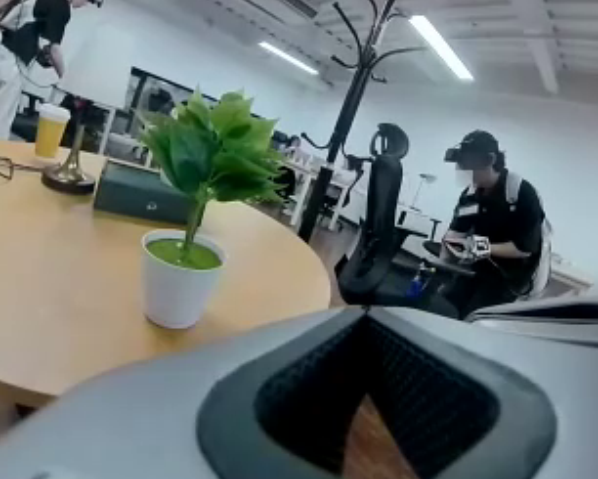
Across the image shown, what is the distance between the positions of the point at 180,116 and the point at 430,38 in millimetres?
2620

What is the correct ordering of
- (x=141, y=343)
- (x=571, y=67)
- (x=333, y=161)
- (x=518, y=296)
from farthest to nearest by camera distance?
(x=571, y=67)
(x=518, y=296)
(x=333, y=161)
(x=141, y=343)

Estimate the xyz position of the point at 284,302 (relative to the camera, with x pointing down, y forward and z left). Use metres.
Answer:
(0.111, 0.542, 0.027)

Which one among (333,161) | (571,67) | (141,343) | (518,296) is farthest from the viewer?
(571,67)

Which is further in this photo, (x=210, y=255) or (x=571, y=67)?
(x=571, y=67)

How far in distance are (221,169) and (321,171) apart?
2.409 feet

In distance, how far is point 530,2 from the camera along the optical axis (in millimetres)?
1347

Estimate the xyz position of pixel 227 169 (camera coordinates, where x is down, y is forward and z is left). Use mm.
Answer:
(-74, 319, 80)

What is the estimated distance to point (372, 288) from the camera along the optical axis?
1.219 metres

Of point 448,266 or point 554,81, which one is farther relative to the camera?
point 554,81

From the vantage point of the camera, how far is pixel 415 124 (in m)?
3.718

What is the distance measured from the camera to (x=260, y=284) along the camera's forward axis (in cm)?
57.6

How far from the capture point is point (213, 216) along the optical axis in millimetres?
846

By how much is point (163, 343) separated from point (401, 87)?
179.44 inches

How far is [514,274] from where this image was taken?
121.6 centimetres

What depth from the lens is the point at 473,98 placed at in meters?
3.072

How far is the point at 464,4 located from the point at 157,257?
3.339 meters

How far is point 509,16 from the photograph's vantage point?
1834 mm

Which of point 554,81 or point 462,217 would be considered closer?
point 462,217

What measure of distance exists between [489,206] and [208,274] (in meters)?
1.359

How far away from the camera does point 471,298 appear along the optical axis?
133.6 centimetres

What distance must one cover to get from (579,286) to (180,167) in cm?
306.0

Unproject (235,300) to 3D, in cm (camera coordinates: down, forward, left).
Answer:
(10.0, 50.0, 10.4)
